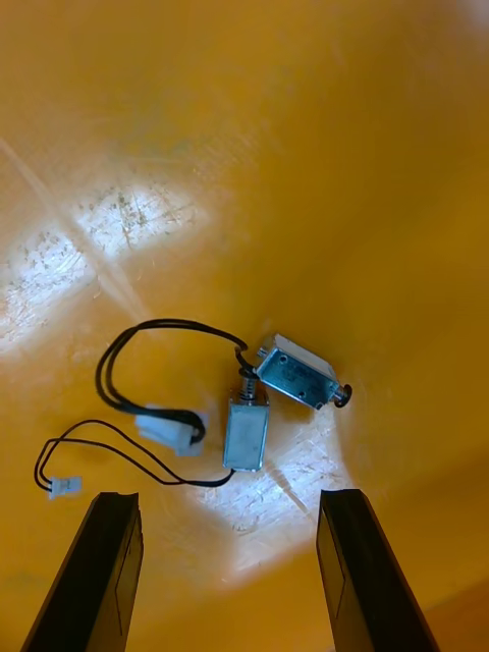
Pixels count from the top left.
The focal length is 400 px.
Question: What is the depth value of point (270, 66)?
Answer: Around 9.1 centimetres.

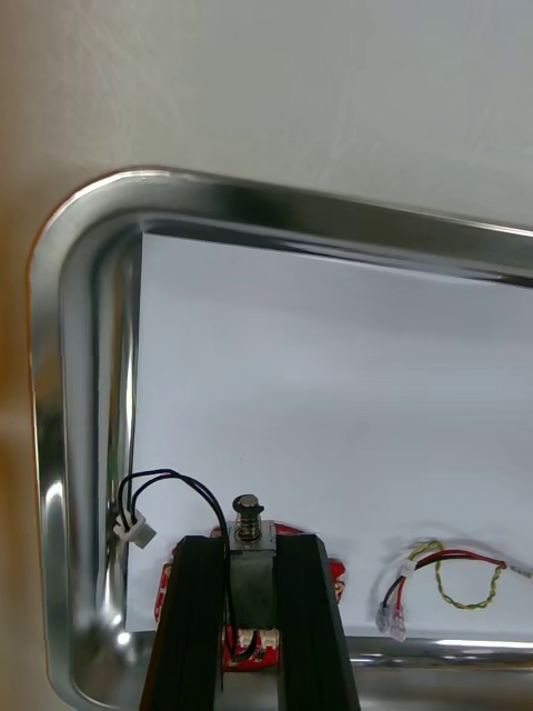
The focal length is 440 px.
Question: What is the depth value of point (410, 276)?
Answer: Around 16.0 centimetres.

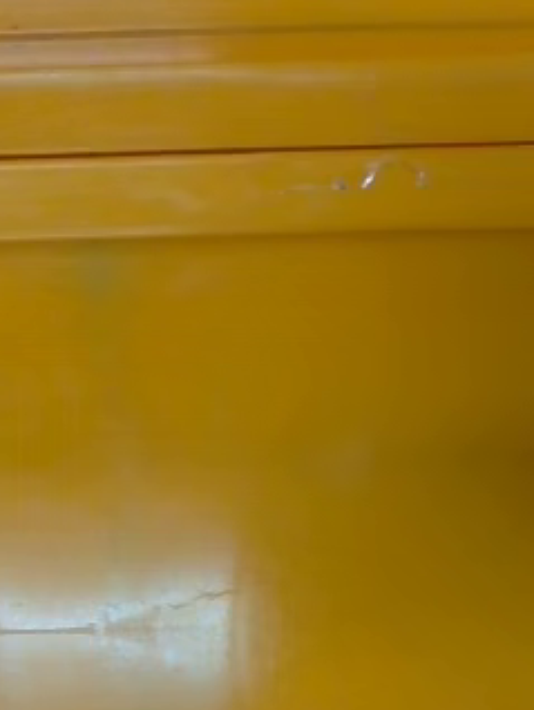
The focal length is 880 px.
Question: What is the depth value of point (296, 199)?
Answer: Around 16.2 centimetres.

